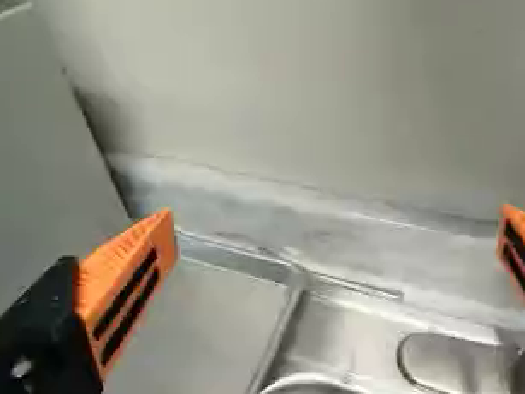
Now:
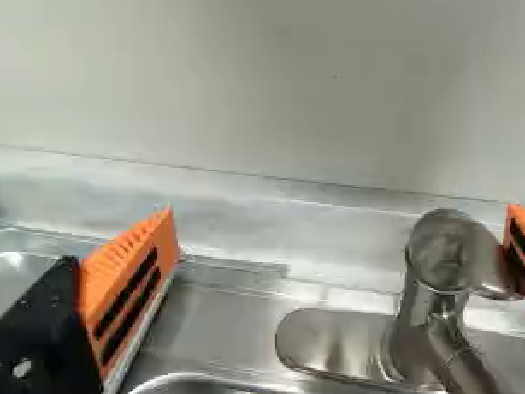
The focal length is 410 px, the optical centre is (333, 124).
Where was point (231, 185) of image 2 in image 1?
[362, 209]
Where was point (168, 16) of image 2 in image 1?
[348, 58]
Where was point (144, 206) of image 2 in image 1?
[279, 222]
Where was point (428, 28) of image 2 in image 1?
out of view
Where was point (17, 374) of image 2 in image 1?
on the gripper
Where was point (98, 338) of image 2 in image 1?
on the gripper
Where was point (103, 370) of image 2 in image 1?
on the gripper
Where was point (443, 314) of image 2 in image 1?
out of view
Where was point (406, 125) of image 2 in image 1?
out of view
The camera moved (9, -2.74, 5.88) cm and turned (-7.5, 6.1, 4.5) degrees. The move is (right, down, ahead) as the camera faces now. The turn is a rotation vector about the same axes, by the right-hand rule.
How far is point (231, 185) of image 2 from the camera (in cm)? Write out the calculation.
Same point in image 1: (362, 209)
Lens distortion: small
Without the rotation = (362, 209) rotated by (7.5, -6.1, -4.5) degrees = (323, 153)
Shift in x = 323 - 231 = 92 px
Pixels from centre = 323 - 333 = -10 px
Depth = (focal length * move right - pixels from centre * move ahead) / shift = (410 * 9 - (-10) * 5.88) / 92 = (3690 - (-58.8)) / 92 = 3748.8 / 92 = 40.7 cm
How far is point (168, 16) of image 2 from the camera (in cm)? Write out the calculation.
Same point in image 1: (348, 58)
Lens distortion: small
Without the rotation = (348, 58) rotated by (7.5, -6.1, -4.5) degrees = (297, 2)
Shift in x = 297 - 168 = 129 px
Pixels from centre = 297 - 333 = -36 px
Depth = (focal length * move right - pixels from centre * move ahead) / shift = (410 * 9 - (-36) * 5.88) / 129 = (3690 - (-211.68)) / 129 = 3901.68 / 129 = 30.2 cm
